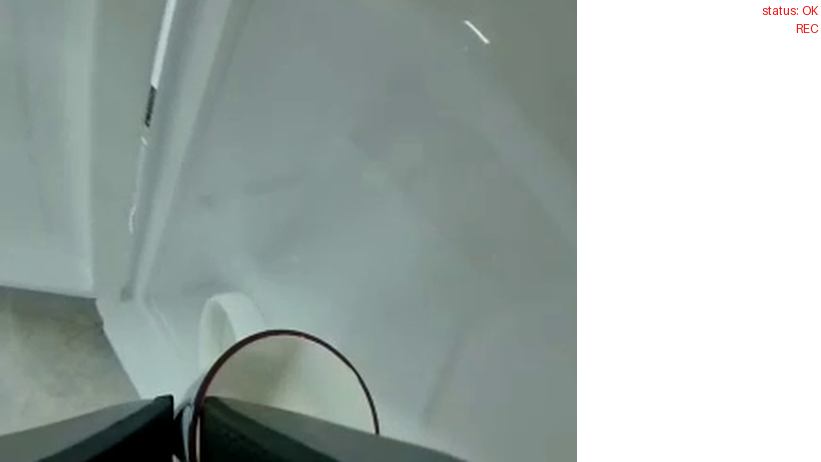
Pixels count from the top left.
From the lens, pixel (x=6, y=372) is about 19.4 centimeters away.
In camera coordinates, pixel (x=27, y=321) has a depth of 23.7 centimeters.
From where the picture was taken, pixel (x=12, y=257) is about 18.4 centimeters away.
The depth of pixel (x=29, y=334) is 23.1 centimeters.
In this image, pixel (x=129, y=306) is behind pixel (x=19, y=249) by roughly 9.1 centimeters.
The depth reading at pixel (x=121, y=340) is 25.2 centimeters.
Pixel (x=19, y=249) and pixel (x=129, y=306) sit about 13.3 centimeters from each other.
